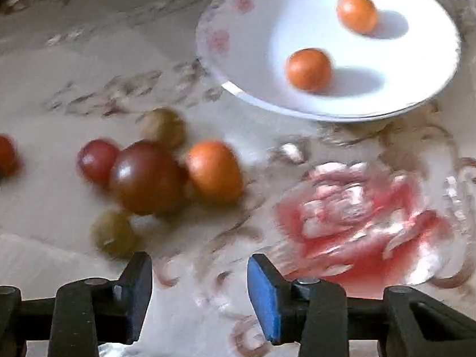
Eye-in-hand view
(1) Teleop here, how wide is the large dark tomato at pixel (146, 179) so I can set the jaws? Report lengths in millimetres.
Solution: It's about 40 millimetres across.
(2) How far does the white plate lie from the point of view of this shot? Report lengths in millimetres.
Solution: Approximately 327 millimetres.
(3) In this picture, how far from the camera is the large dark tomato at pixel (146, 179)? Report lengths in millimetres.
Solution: The large dark tomato at pixel (146, 179) sits about 219 millimetres away.
